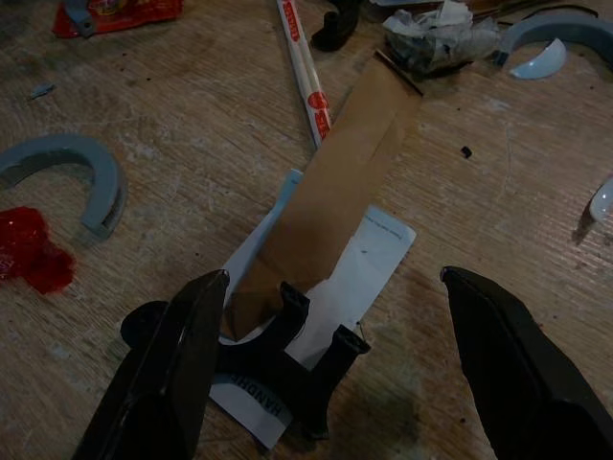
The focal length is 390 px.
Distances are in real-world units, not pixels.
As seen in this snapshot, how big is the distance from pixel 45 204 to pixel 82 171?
2.0 cm

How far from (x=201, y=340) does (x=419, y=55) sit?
15.4 cm

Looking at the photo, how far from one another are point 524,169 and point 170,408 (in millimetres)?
147

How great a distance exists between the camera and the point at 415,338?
4.77 inches

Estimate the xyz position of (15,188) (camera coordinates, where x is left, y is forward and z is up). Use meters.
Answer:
(0.122, 0.162, 0.016)

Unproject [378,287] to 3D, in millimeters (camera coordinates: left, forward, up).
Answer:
(-24, 129, -20)

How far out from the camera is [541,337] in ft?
0.239

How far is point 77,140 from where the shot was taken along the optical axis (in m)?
0.166

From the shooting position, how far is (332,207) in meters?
0.139

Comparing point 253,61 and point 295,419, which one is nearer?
point 295,419

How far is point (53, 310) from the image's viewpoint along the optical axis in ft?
0.434

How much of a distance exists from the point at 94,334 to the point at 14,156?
0.091m

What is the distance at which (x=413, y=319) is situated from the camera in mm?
124

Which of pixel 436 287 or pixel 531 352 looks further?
pixel 436 287

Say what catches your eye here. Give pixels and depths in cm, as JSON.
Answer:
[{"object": "white card", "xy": [369, 254], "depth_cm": 13.4}, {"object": "brown paper strip", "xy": [326, 201], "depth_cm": 13.9}]

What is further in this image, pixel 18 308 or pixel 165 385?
pixel 18 308

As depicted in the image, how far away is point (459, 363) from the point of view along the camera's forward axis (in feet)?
0.384

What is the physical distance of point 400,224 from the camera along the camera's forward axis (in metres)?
0.140
